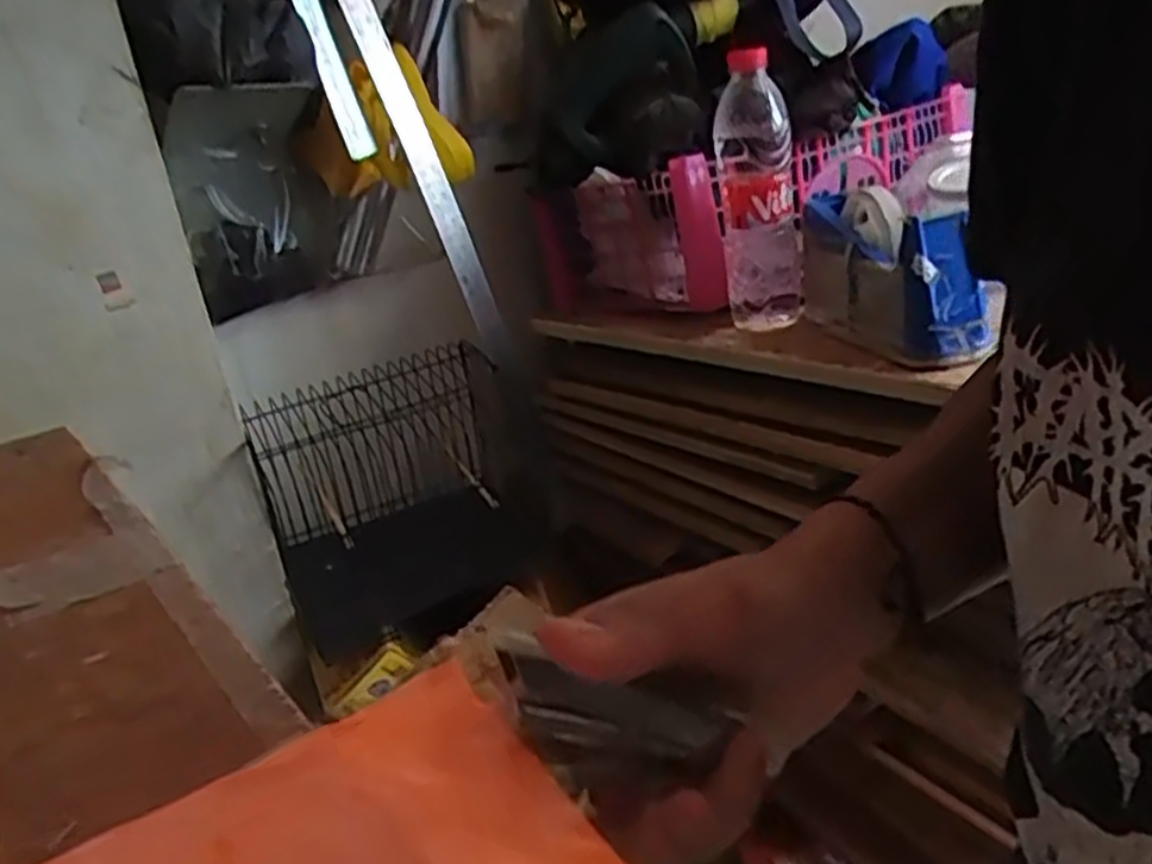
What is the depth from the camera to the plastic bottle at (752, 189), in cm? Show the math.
Edge pixels: (743, 47), (770, 331)
Actual size parallel to the image plane: about 23.6 cm
Apparent size = sqrt((770 - 743)^2 + (331 - 47)^2) = 285 px
Focal length: about 930 px
Distance = focal length * actual size / apparent size = 930 * 23.6 / 285 = 77.0 cm
